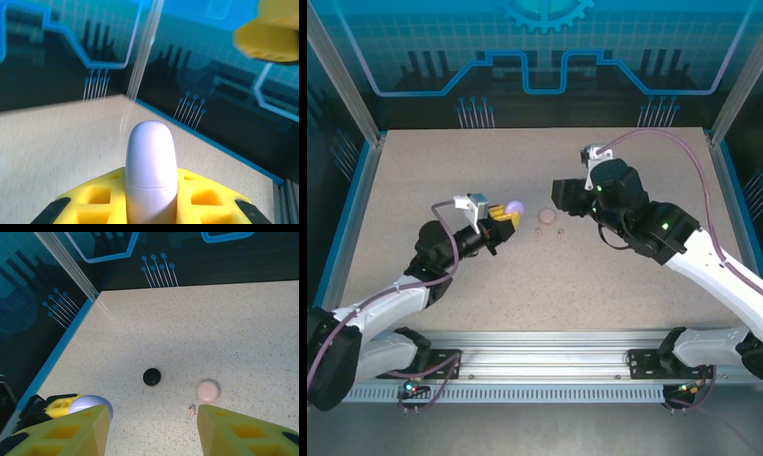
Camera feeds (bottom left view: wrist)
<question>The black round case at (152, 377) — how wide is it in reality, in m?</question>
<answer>0.049 m.</answer>
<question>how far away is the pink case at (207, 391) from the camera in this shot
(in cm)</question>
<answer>40.5 cm.</answer>
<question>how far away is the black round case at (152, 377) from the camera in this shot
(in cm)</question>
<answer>47.9 cm.</answer>
